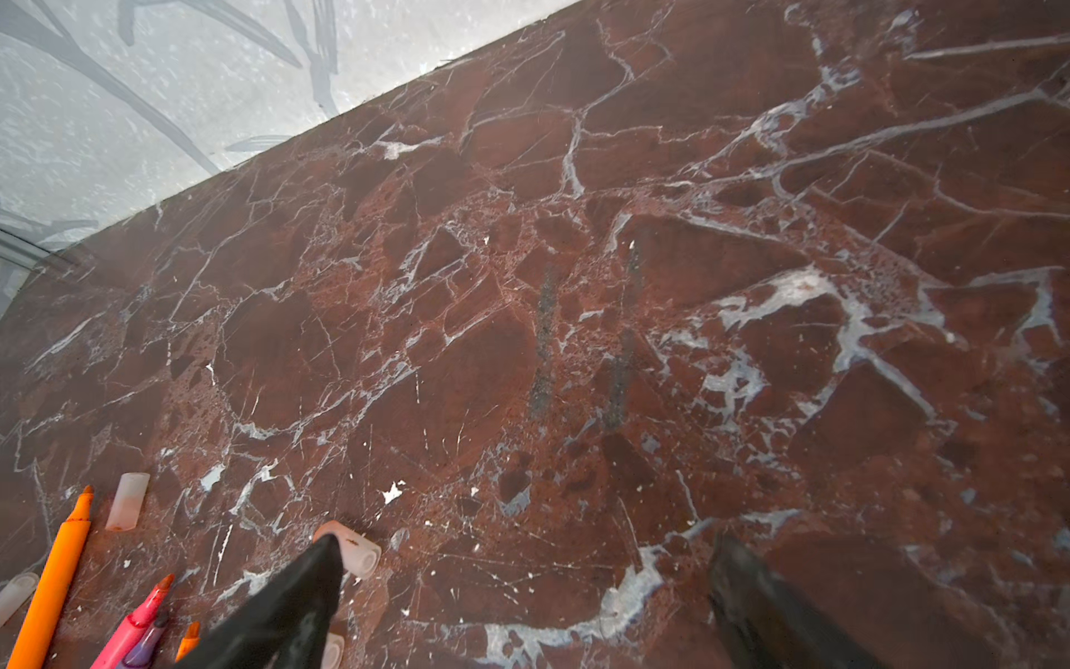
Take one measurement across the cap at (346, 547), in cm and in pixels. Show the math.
True span ≈ 4.0 cm
Edge pixels: (318, 527), (375, 568)
Apparent span = √((375 - 318)² + (568 - 527)²) = 70 px
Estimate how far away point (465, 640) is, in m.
0.173
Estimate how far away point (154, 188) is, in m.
0.541
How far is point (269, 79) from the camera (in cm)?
43.5
